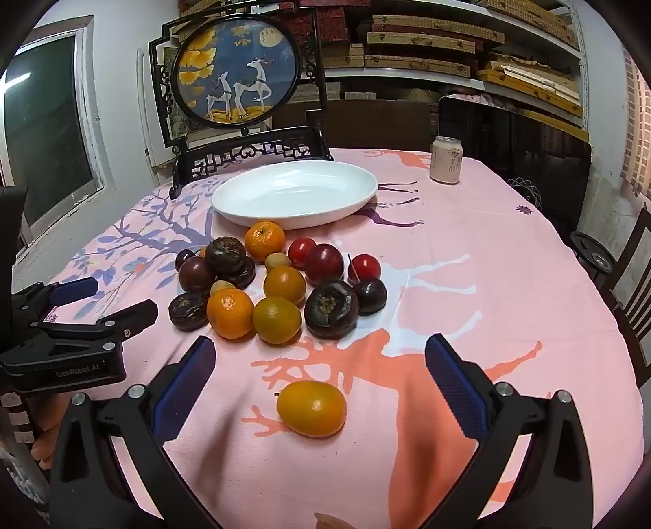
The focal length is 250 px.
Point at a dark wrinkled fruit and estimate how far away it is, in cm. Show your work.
Pixel: (330, 305)
Endpoints: (331, 279), (331, 338)
Size in pixels = 338 − 279 = 59 px
True size ≈ 4.5 cm
Depth = focal length × true size ÷ size in pixels = 250 × 4.5 ÷ 59 = 19.1 cm
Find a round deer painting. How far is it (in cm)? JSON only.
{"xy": [238, 66], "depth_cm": 41.1}
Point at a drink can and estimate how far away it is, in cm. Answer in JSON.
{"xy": [446, 149], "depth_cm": 39.8}
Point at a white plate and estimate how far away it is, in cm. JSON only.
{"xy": [304, 193], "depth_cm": 40.2}
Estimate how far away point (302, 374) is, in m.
0.165
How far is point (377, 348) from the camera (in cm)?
17.7
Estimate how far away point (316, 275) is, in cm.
22.2
